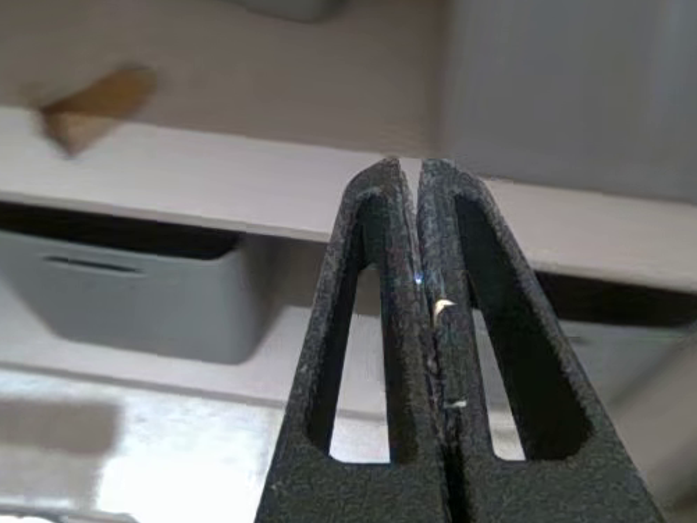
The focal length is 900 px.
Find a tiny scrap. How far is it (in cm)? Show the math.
Location: (78, 118)
Opposite edges: (46, 135), (156, 85)
Size in pixels = √((156 - 46)² + (135 - 85)²) = 121 px
Physical size ≈ 8.4 cm
Depth = focal length × physical size / size in pixels = 900 × 8.4 / 121 = 62.5 cm
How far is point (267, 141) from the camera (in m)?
0.63
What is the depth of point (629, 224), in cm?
60.9
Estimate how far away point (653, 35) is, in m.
0.45
